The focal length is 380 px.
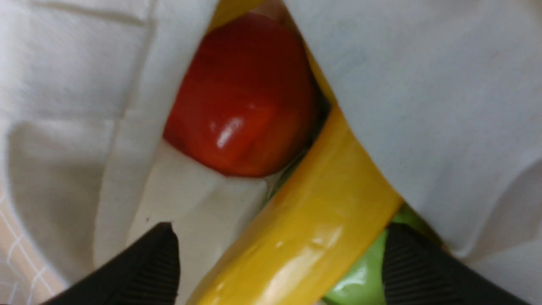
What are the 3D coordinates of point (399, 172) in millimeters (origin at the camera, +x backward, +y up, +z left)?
(-100, -4, -33)

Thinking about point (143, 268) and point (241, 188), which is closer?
point (143, 268)

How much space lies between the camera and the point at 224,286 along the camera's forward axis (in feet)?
0.383

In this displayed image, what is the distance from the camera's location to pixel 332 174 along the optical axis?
11.2 centimetres

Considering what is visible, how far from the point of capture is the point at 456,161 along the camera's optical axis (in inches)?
3.69

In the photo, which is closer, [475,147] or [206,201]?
[475,147]

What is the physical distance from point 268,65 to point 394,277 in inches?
3.31

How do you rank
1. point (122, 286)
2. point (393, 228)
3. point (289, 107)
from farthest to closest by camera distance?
point (289, 107)
point (393, 228)
point (122, 286)

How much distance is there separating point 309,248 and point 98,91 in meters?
0.073

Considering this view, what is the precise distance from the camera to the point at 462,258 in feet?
0.326

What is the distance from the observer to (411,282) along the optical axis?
0.098 meters

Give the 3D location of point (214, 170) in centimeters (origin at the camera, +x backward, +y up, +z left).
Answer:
(-15.8, -0.5, 2.4)

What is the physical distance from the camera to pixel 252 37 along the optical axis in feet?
0.473

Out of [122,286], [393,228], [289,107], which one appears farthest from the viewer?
[289,107]

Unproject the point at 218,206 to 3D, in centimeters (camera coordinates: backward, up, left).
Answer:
(-15.5, -2.0, 2.2)

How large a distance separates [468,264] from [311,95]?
82 mm

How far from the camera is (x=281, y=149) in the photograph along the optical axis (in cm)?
15.0

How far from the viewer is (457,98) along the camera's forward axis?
0.090 meters

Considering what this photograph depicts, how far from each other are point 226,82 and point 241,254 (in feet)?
0.207

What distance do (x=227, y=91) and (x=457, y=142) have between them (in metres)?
0.081

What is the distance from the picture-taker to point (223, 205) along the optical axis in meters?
0.155

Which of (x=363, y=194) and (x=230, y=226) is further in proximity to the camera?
(x=230, y=226)
